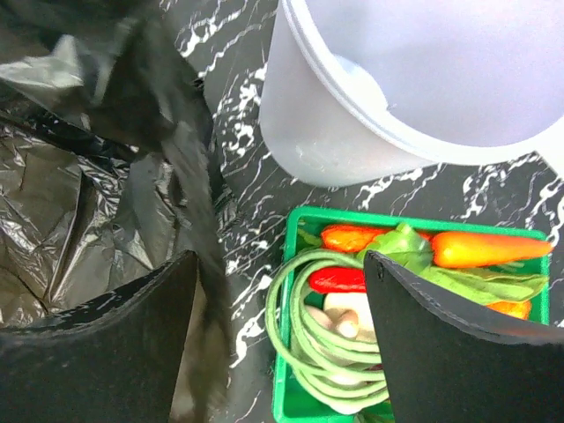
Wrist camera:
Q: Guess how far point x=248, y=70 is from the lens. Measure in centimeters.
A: It's about 46.7 cm away.
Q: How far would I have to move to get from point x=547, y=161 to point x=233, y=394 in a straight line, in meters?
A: About 0.603 m, straight-line.
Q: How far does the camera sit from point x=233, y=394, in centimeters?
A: Looks like 42.6 cm.
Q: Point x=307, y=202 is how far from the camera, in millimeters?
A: Close to 469 mm.
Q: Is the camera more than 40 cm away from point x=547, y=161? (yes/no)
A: yes
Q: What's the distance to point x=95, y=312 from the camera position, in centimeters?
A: Roughly 8.2 cm from the viewpoint.
